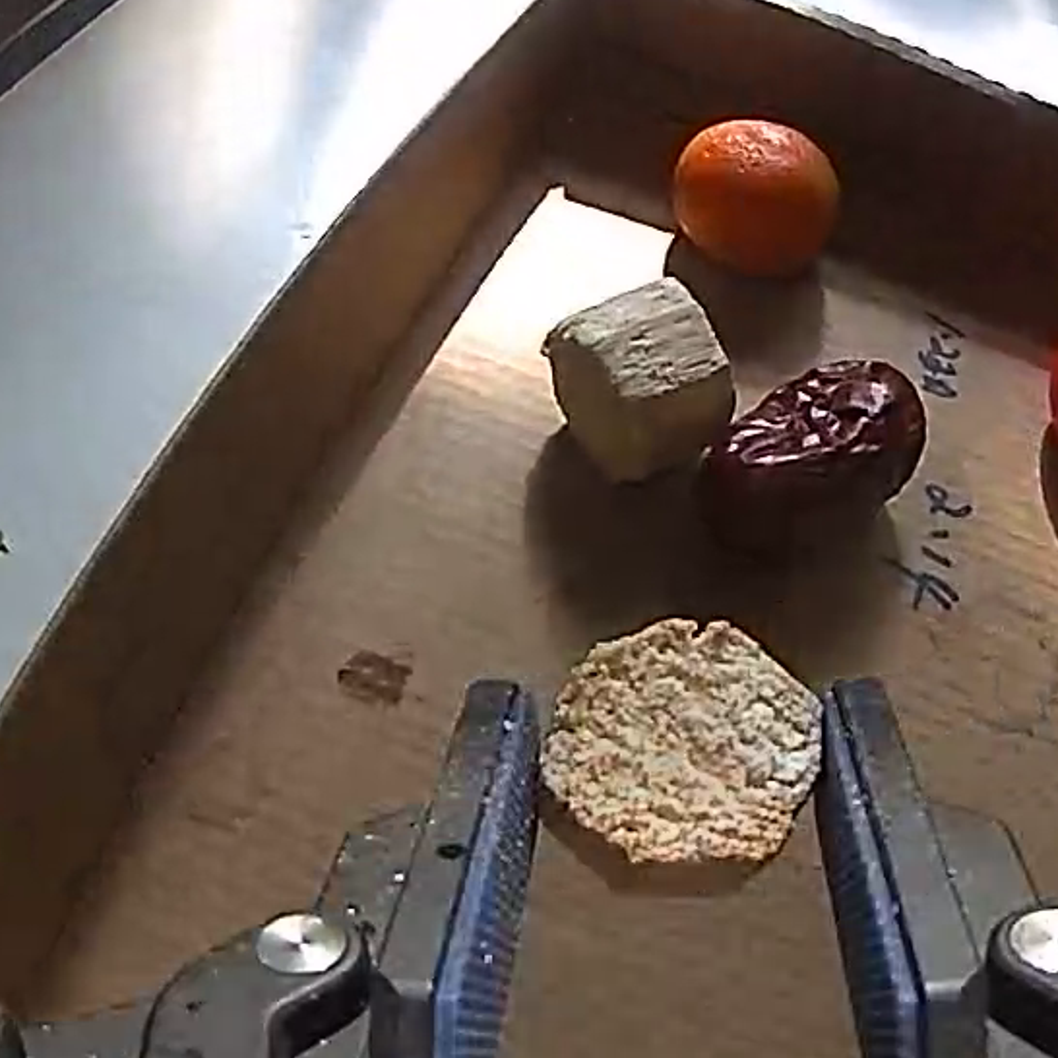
<question>The pale cut block near column 640, row 376 doesn't move. Which way, right or left, does the cardboard tray near column 219, row 454 need to travel in the image to reach it?</question>
<answer>right</answer>
<question>Is the pale cut block near column 640, row 376 too wide for the jaws at an opening of 4.5 cm?</question>
<answer>Nope</answer>
